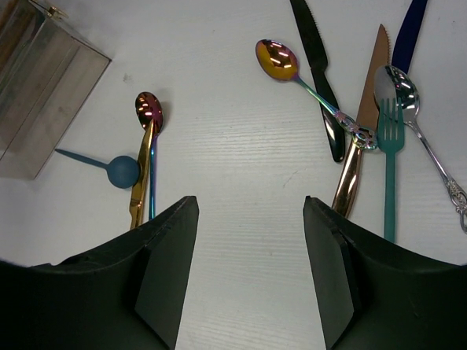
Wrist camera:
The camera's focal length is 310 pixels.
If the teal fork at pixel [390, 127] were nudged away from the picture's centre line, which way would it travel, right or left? Right
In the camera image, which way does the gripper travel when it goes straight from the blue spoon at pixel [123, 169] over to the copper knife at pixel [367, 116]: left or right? Right
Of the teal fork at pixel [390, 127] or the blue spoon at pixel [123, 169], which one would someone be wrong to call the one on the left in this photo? The teal fork
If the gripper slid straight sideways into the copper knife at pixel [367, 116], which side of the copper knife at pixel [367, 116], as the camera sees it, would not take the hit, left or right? Right
